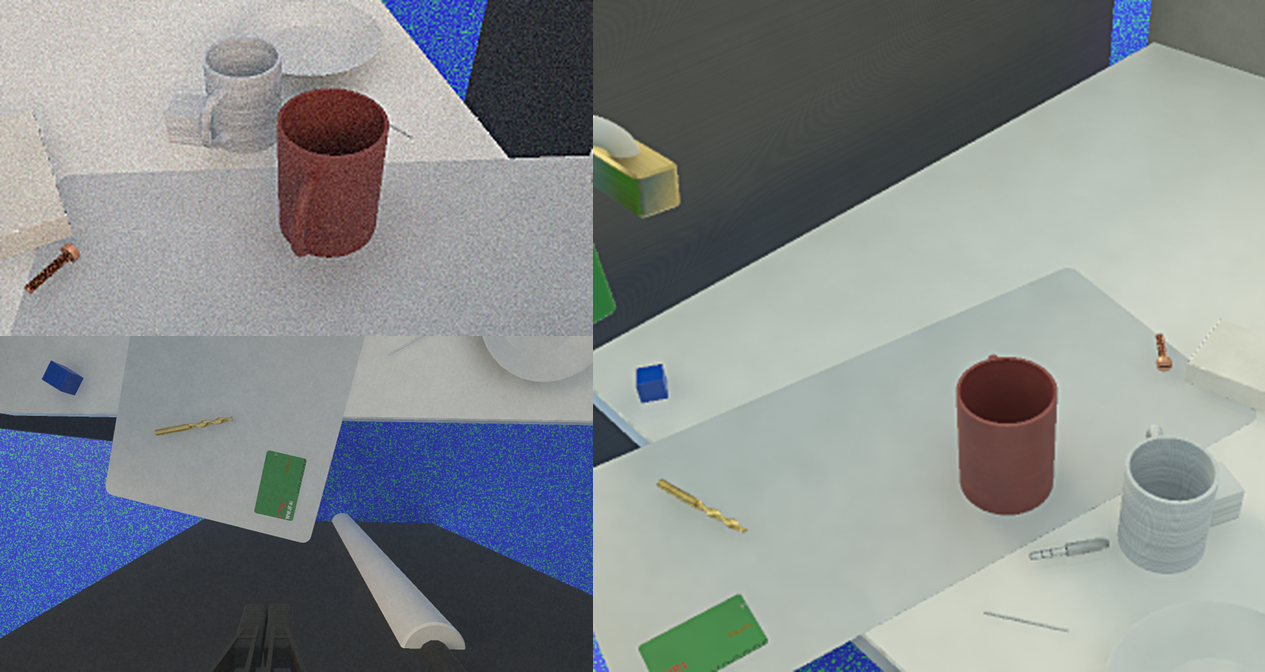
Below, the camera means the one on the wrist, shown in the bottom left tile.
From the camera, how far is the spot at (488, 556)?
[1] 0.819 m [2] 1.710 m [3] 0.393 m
1
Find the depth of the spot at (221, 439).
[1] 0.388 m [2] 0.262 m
1
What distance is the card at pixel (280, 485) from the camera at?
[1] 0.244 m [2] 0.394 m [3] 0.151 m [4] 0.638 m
2
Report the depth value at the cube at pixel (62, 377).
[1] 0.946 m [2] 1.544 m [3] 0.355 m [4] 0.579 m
3
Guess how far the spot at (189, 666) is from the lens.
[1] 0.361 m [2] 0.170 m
1
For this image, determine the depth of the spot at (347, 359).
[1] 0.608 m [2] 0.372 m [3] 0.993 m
2
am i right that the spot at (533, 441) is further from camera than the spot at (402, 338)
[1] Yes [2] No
1
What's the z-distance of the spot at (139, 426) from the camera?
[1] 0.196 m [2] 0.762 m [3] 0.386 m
3
